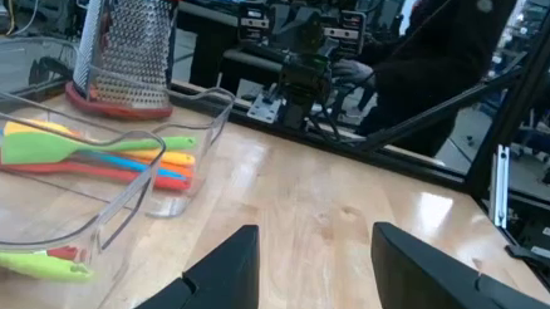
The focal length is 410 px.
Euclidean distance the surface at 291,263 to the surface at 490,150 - 50.3 cm
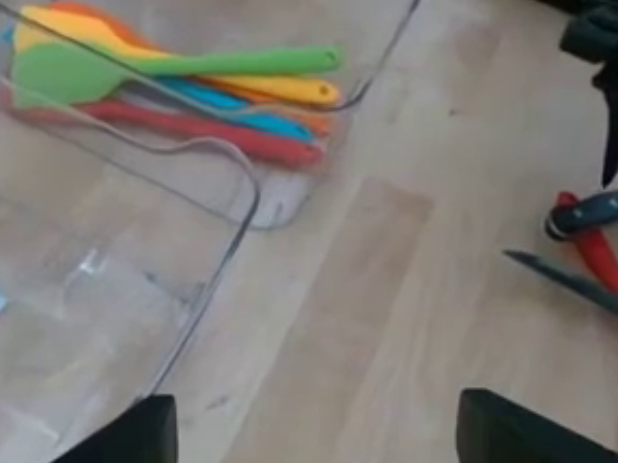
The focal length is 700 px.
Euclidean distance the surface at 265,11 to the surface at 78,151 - 20.2 cm
